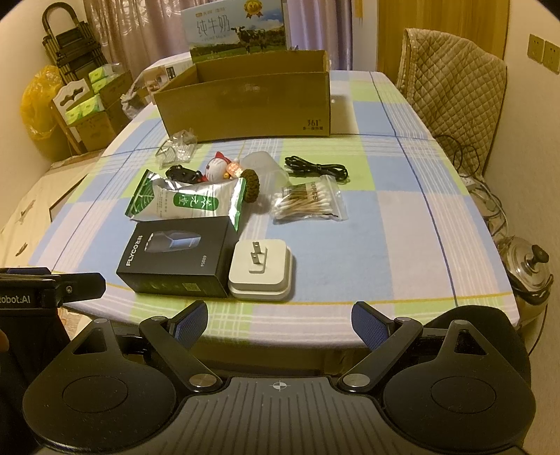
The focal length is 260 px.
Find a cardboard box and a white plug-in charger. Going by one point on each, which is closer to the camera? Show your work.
Cardboard box: pixel (279, 92), depth ≈ 40.0 cm
White plug-in charger: pixel (261, 264), depth ≈ 25.0 cm
Compare the depths: 25.0 < 40.0
Closer: white plug-in charger
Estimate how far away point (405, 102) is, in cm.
55.4
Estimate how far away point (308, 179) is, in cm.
38.8
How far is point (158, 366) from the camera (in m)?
0.068
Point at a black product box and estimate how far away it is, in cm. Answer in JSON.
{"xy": [183, 256], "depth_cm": 26.4}
